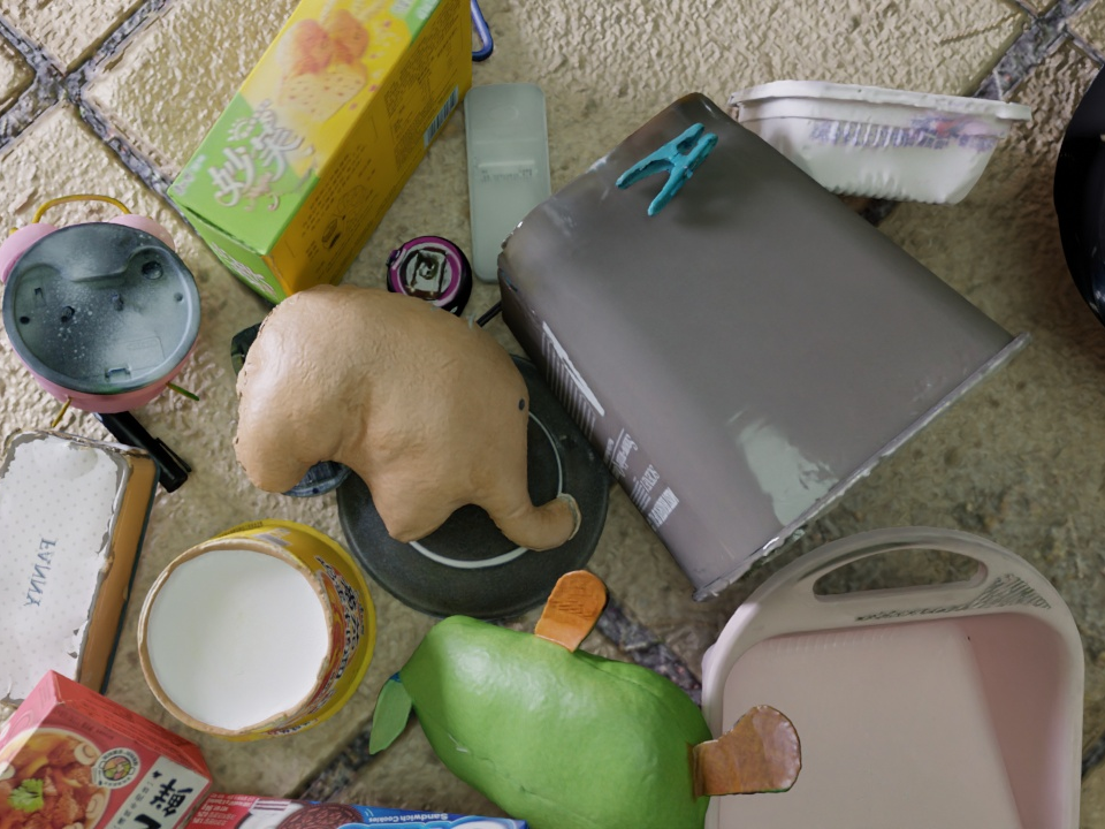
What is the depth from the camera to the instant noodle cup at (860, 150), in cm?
63.9
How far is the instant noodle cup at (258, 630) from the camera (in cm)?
62.6
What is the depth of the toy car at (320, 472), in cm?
68.3
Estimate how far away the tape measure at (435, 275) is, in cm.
69.1
